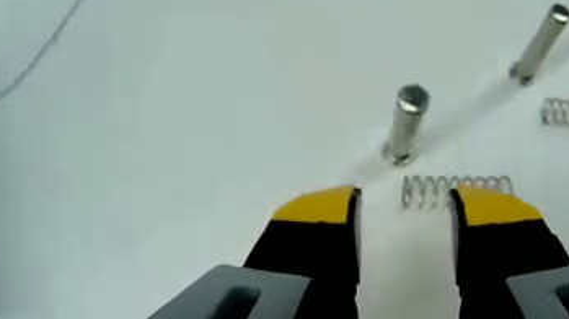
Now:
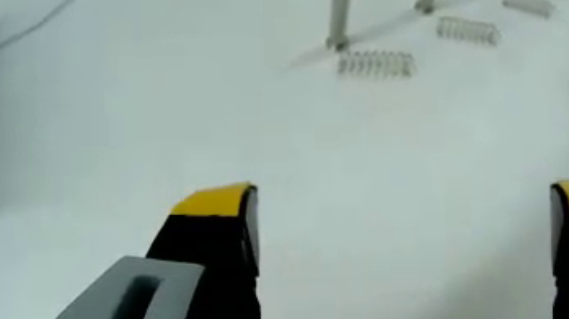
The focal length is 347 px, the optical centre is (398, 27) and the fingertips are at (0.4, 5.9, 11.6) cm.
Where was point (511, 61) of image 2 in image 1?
out of view
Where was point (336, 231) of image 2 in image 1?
out of view
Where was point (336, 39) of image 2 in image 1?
[398, 149]
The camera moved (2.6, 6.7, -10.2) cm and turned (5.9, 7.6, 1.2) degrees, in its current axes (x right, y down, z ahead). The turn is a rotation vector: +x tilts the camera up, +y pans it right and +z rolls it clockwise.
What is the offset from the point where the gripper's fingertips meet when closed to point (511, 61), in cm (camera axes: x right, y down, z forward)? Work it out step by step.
Match in image 1: out of view, so can't triangulate
Depth by eye ~ 28.0 cm
Right of the camera ~ 9.4 cm
Down from the camera ~ 2.8 cm
Offset = (right, down, depth) - fingertips = (9.4, 2.8, 28.0) - (0.4, 5.9, 11.6) = (9.0, -3.1, 16.4) cm
If I closed now, would that point be between the fingertips? no
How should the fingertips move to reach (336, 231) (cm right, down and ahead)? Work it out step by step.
Match in image 1: out of view, so can't triangulate
Depth by eye ~ 15.8 cm
Right of the camera ~ -3.3 cm
Down from the camera ~ 10.8 cm
Offset = (right, down, depth) - fingertips = (-3.3, 10.8, 15.8) - (0.4, 5.9, 11.6) = (-3.7, 4.9, 4.2) cm
If I closed now, would that point be between the fingertips? no
